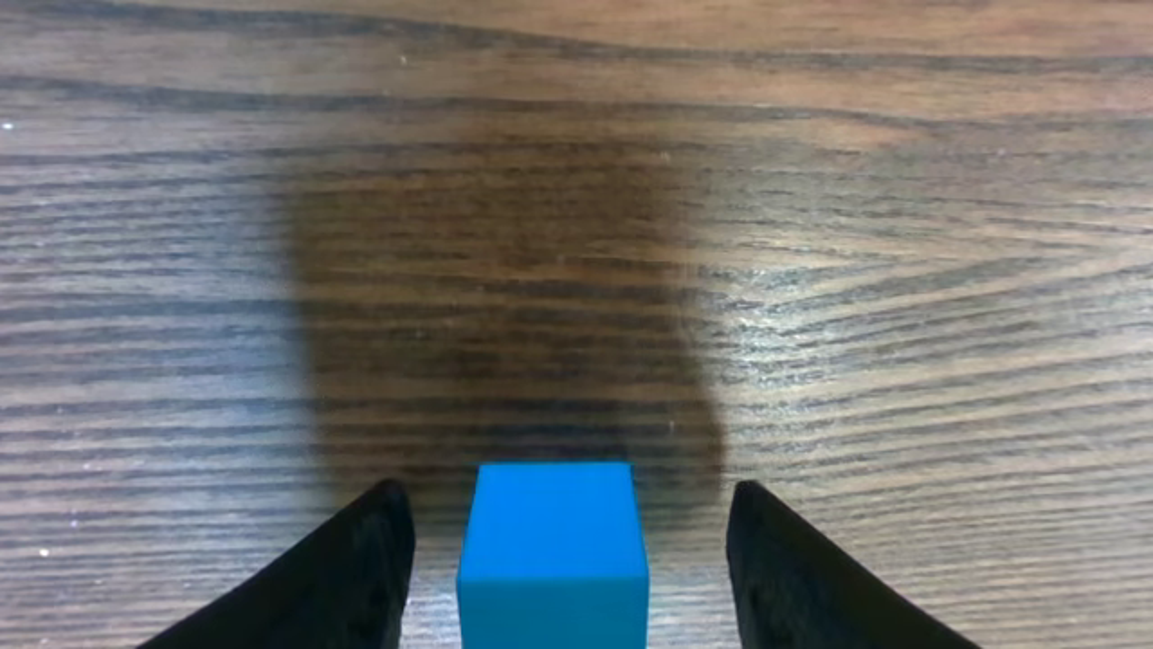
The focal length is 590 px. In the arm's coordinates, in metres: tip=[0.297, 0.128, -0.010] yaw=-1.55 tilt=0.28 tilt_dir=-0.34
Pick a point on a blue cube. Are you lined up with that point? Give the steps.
Blue cube: at (553, 565)
Where the gripper would land: (579, 505)
Error right in the image ≈ -0.004 m
Error up in the image ≈ 0.004 m
Image right, in the arm's axes = (cos(yaw), sin(yaw)) = (cos(-1.55), sin(-1.55)) = (0.021, -1.000)
Image up, in the arm's axes = (-sin(yaw), cos(yaw)) = (1.000, 0.021)
Move = error right * image right + error up * image up = -0.004 * (0.021, -1.000) + 0.004 * (1.000, 0.021) = (0.004, 0.004) m
New position = tip + move = (0.297, 0.128) + (0.004, 0.004) = (0.301, 0.132) m
Distance to move = sqrt(0.004^2 + 0.004^2) = 0.006 m
Lined up (within 0.02 m)? 0.006 < 0.02, so yes
